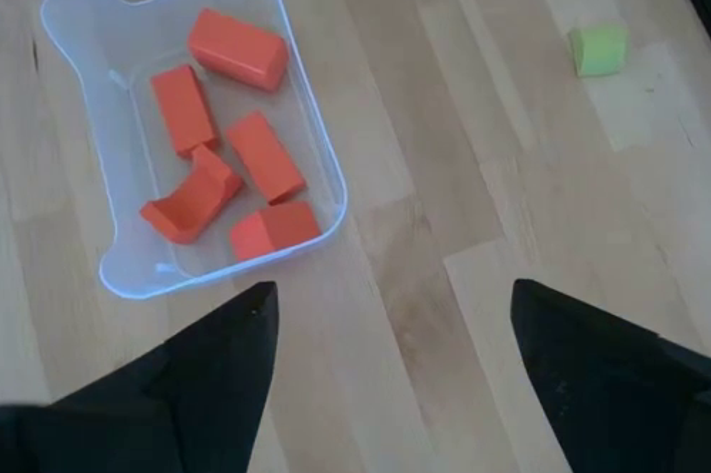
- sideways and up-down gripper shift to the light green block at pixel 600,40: Right: 16.3cm and up: 6.5cm
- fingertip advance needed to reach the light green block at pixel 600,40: 25.4cm
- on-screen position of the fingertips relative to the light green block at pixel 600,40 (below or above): Below
